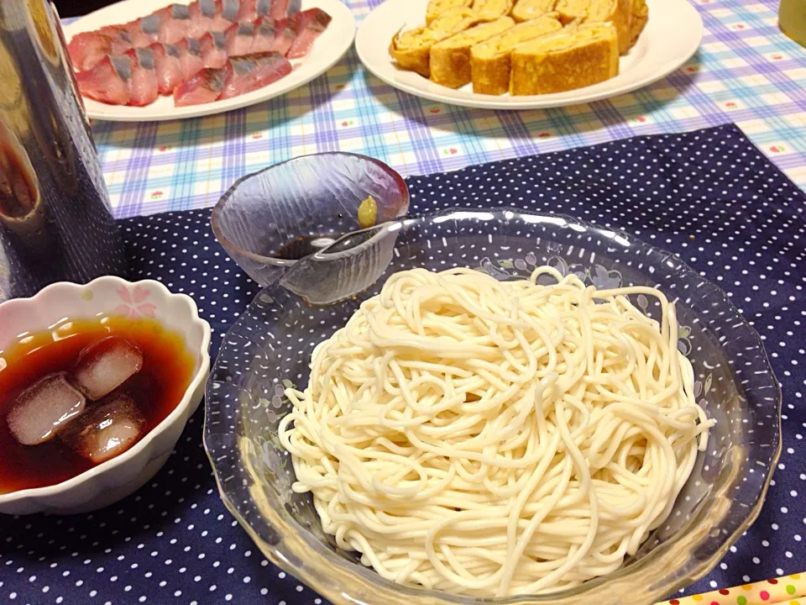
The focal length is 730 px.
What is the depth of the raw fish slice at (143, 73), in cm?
47.5
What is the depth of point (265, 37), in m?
0.519
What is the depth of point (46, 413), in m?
0.262
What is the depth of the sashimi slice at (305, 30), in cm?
51.9
